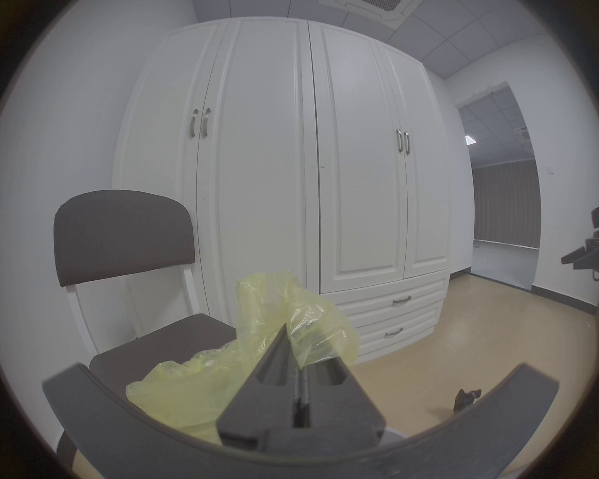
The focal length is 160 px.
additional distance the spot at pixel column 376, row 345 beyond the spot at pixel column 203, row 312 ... 0.164 meters
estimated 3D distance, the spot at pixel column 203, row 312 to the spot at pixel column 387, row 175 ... 0.859 meters
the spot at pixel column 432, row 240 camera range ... 0.651 meters
